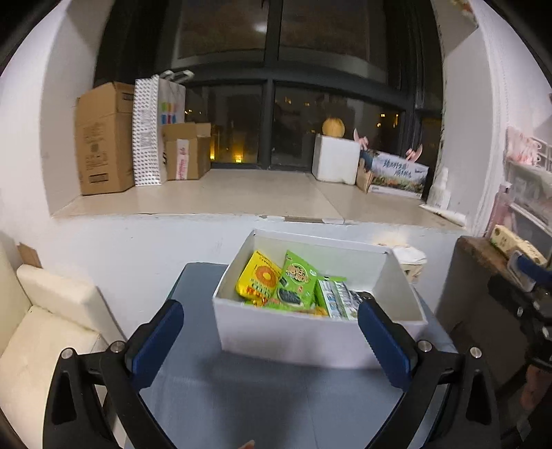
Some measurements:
**Question:** What's the depth of the green seaweed packet at (297, 283) in this frame?
**Answer:** 377mm

**Question:** How much distance separates the camera from the white-and-green packet at (335, 304)?
**Answer:** 354mm

**Question:** Of the yellow packet at (262, 280) and the blue-grey table at (242, 397), which lies nearer to the camera?
**Answer:** the blue-grey table

**Question:** Camera-to-white open box at (311, 342) range?
**Answer:** 250mm

**Question:** Can you measure the yellow packet at (262, 280) to the green seaweed packet at (297, 283)?
**Answer:** 64mm

**Question:** In this picture, how far from the camera is the spot at pixel (216, 245)?
**Answer:** 482mm

